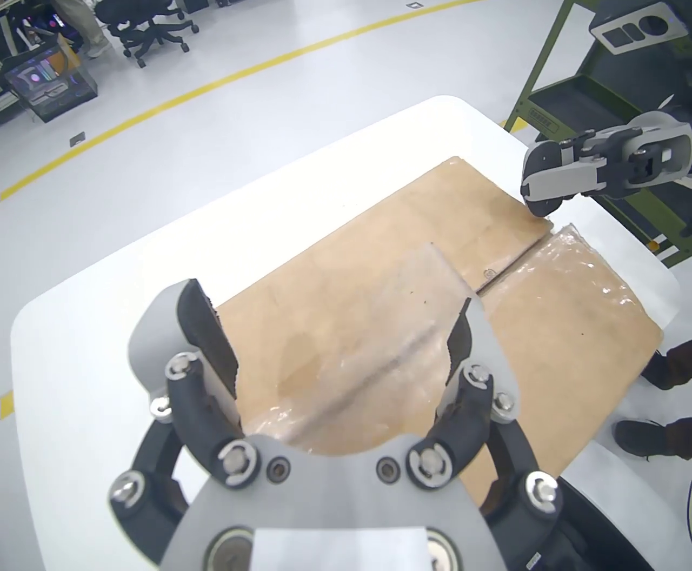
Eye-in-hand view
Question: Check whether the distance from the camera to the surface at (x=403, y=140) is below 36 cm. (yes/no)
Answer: no

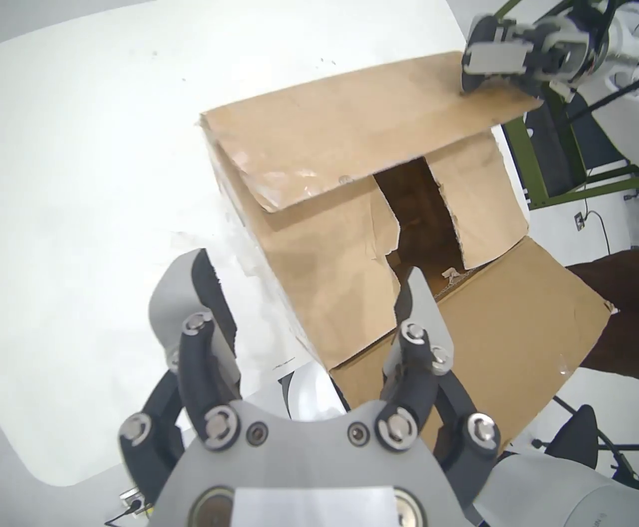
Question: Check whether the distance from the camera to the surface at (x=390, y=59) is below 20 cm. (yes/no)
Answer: no

